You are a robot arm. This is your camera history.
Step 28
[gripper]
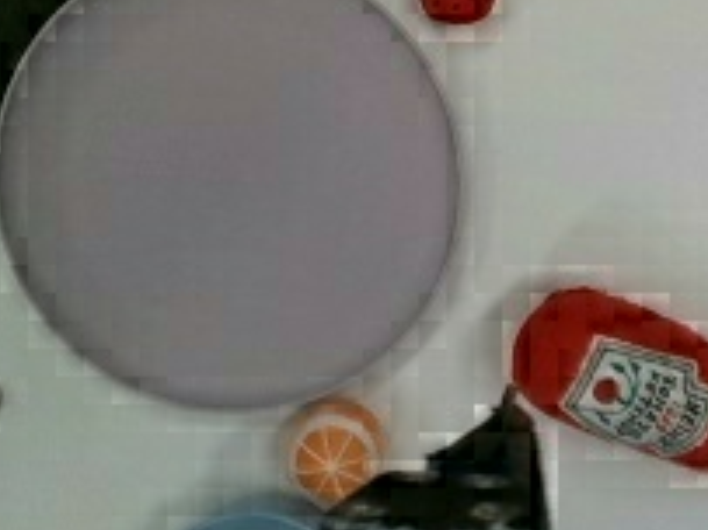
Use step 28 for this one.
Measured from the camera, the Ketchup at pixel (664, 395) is 52 centimetres away.
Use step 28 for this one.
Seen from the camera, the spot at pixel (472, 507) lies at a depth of 13 centimetres.
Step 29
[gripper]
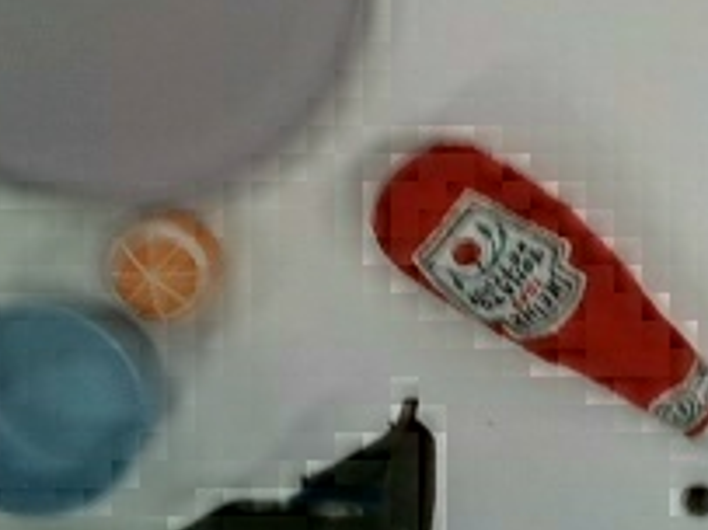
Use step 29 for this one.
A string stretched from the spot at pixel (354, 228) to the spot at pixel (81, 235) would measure 12 centimetres.
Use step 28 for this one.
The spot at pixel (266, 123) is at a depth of 55 centimetres.
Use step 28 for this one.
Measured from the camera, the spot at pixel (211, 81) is 55 centimetres away.
